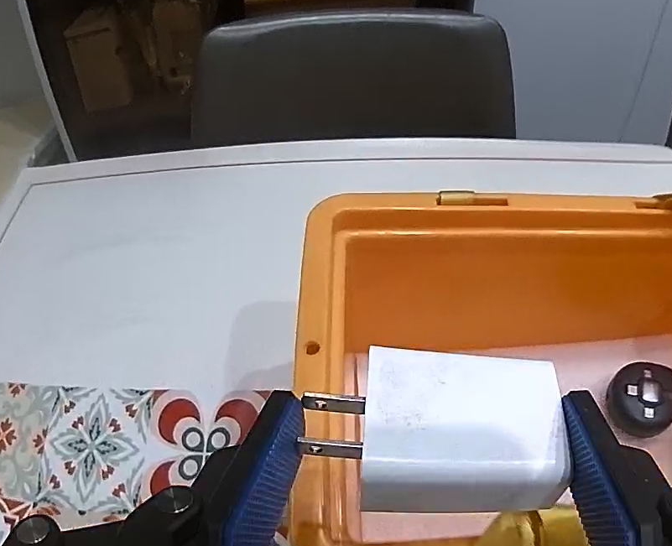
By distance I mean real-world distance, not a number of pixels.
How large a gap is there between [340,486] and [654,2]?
1005 mm

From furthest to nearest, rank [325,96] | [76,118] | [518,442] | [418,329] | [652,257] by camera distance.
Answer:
1. [76,118]
2. [325,96]
3. [418,329]
4. [652,257]
5. [518,442]

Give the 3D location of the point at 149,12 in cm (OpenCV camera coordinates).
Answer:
(-41.7, -54.0, 94.7)

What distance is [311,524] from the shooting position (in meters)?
0.168

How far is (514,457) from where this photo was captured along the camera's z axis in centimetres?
9.8

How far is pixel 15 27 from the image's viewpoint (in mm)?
1111

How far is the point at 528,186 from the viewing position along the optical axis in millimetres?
497

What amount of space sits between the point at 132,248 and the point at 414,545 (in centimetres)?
40.1

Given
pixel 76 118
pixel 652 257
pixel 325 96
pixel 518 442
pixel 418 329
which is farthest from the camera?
pixel 76 118

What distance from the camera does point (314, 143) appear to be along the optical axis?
0.557m

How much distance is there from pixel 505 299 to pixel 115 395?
11.72 inches

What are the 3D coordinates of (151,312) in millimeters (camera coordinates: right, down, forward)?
(-159, 33, 421)

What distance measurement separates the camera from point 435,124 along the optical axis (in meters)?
0.586

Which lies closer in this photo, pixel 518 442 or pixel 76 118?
pixel 518 442

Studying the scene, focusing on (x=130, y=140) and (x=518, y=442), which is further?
(x=130, y=140)

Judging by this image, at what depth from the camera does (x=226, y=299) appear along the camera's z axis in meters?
0.425

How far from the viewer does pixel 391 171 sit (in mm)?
522

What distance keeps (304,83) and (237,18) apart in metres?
0.457

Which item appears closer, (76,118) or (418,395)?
(418,395)

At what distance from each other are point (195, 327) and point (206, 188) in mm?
175

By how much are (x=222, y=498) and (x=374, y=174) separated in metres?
0.466

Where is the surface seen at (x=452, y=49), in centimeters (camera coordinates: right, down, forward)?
(12.7, -25.9, 54.4)

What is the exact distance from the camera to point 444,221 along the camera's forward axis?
274 millimetres
